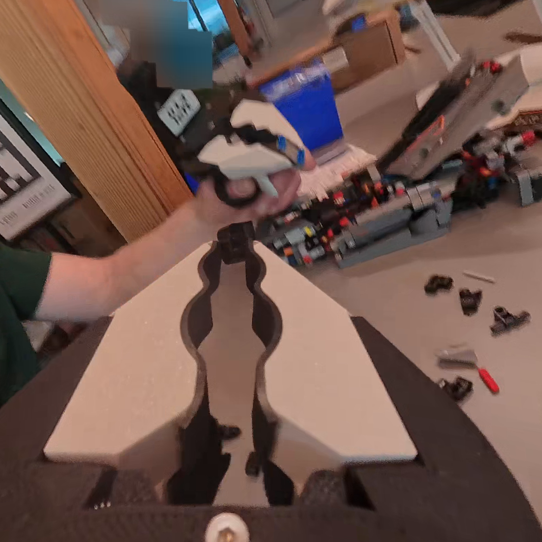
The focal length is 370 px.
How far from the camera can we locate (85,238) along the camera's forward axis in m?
2.964

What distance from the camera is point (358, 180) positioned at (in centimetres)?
43.7

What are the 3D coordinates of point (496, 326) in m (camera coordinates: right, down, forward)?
(0.144, 0.038, 0.263)

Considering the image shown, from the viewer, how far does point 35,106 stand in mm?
778

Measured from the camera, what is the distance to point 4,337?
46.0 cm

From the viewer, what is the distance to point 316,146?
2.197 ft

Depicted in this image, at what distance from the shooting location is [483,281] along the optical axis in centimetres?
30.4

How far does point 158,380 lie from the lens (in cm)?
7.4

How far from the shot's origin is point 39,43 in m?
0.713

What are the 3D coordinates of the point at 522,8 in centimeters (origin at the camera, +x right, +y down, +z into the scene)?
(46.4, -49.5, 78.0)

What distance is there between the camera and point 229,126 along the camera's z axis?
32.9 centimetres

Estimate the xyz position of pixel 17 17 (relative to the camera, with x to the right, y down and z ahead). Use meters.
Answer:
(-0.499, -0.492, 0.687)
